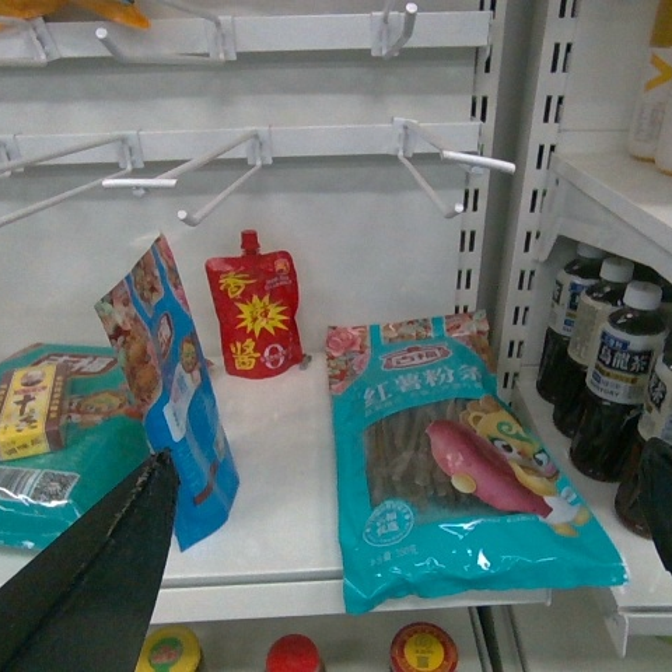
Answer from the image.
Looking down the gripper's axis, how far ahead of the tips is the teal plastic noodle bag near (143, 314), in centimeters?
Close to 27.5 centimeters.
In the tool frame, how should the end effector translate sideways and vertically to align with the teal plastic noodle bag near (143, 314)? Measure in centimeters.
Shift 15.3 centimeters left and 10.8 centimeters down.
